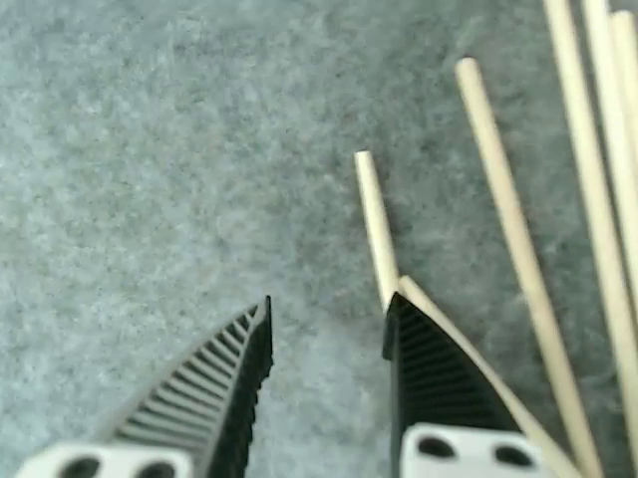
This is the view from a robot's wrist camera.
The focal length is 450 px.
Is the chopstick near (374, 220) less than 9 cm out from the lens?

nope

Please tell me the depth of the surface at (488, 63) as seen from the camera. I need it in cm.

14.2 cm

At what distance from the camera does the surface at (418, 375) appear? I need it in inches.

3.8 in

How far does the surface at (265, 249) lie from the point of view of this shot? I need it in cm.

15.5 cm

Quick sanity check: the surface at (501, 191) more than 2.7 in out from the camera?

yep

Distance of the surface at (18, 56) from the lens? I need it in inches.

6.4 in

